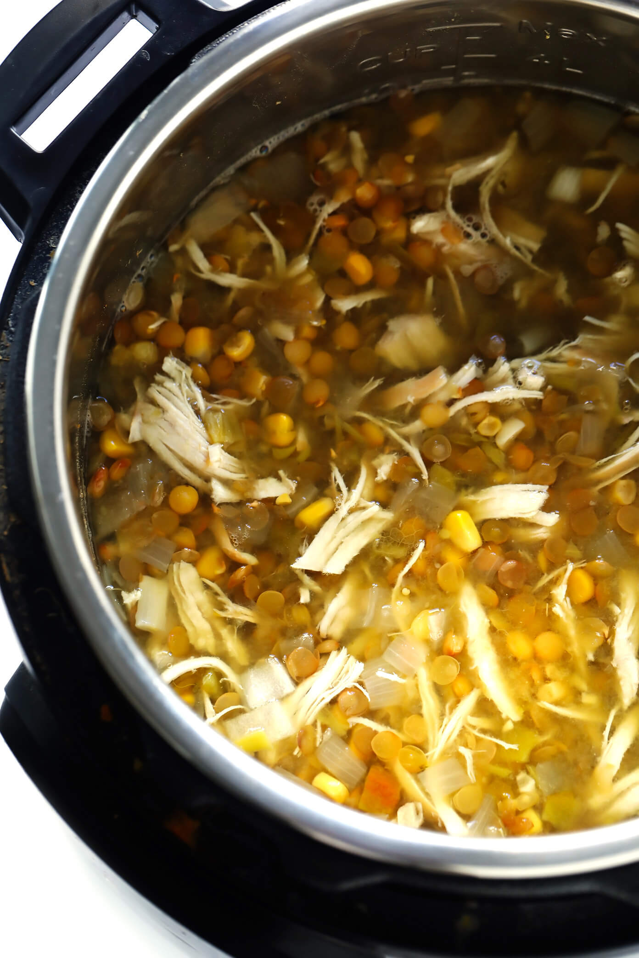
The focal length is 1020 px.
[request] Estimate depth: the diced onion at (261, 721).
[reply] about 26.9 centimetres
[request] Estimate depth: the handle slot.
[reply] about 30.6 centimetres
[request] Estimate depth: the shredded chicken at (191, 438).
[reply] about 28.2 centimetres
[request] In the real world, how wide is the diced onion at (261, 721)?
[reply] about 1.1 centimetres
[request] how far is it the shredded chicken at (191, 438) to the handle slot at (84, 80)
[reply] about 11.6 centimetres
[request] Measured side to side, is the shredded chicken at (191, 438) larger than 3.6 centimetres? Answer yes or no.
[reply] no
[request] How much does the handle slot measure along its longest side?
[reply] about 5.1 centimetres
